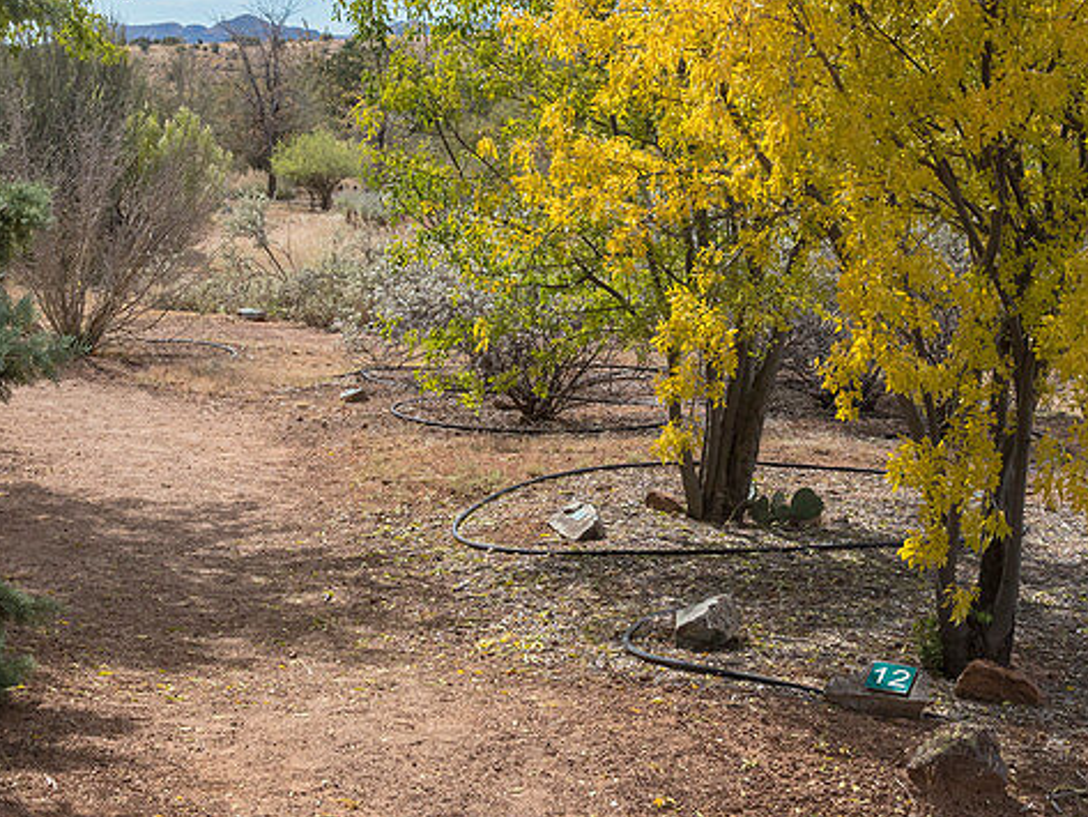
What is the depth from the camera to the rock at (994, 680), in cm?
543.4
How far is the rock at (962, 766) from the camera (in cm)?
479.7
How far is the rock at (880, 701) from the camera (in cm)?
537.1
